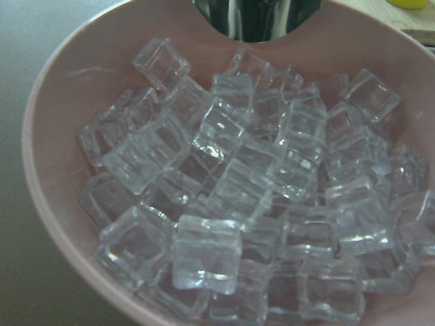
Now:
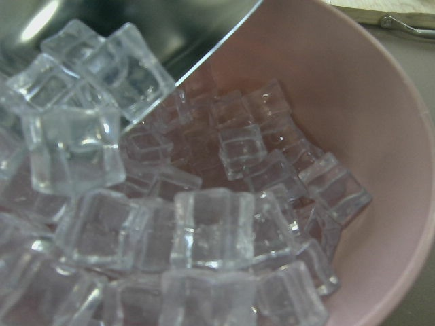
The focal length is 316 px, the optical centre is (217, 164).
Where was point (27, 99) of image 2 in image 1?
out of view
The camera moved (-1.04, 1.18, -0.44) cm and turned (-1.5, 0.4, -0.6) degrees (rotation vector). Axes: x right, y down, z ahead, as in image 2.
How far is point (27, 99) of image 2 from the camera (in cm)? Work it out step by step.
In image 1: out of view, so can't triangulate
Estimated depth: about 9.9 cm
